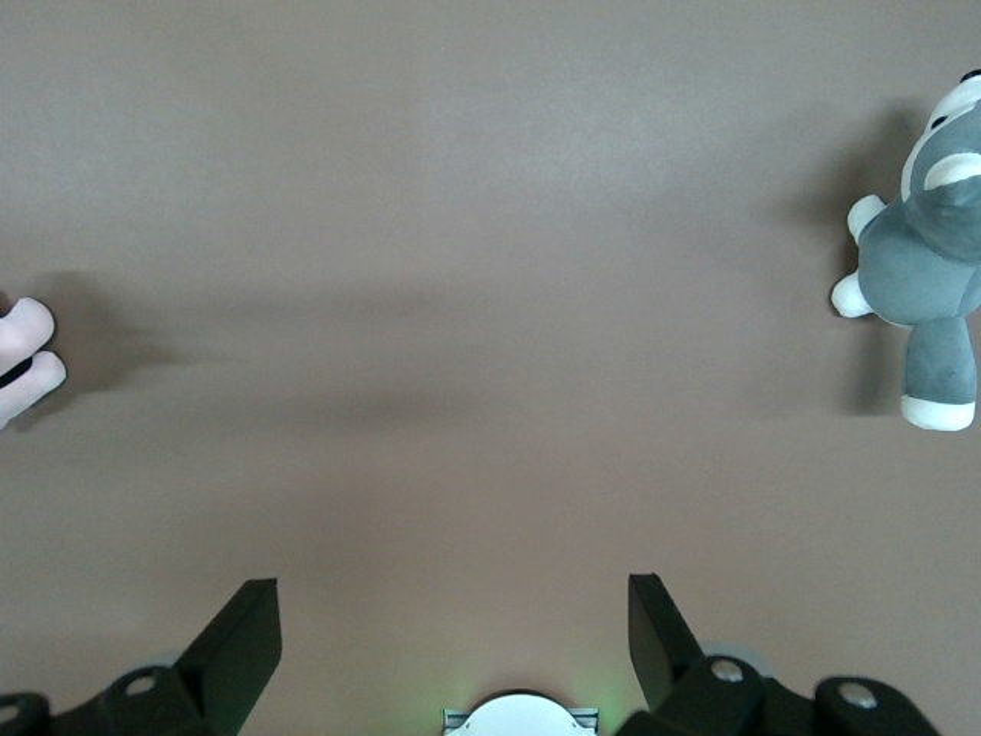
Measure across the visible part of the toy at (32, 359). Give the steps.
Actual size ≈ 10.0 cm
Endpoints: (32, 299), (32, 404)
Size in the image = 404 - 299 = 105 px
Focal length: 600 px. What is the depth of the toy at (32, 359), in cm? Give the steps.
Depth = focal length · actual size / size in the image = 600 · 10.0 / 105 = 57.1 cm
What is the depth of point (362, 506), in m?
0.63
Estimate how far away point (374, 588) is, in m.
0.66
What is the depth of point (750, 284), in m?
0.56
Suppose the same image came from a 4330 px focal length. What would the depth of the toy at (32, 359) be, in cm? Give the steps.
Depth = focal length · actual size / size in the image = 4330 · 10.0 / 105 = 412.4 cm
